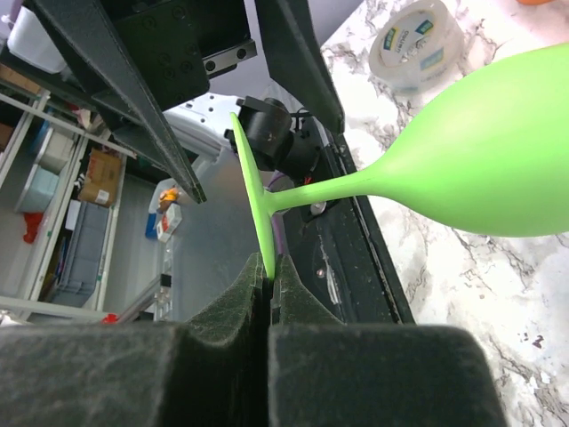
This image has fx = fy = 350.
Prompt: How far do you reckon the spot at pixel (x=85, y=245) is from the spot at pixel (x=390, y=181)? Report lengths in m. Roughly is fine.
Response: 2.25 metres.

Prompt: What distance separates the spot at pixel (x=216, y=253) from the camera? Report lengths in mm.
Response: 705 millimetres.

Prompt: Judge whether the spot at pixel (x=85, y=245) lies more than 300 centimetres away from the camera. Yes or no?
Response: No.

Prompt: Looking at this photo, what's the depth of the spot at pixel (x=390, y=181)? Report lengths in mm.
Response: 138 millimetres.

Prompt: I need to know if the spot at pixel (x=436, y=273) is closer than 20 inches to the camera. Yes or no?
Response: Yes.

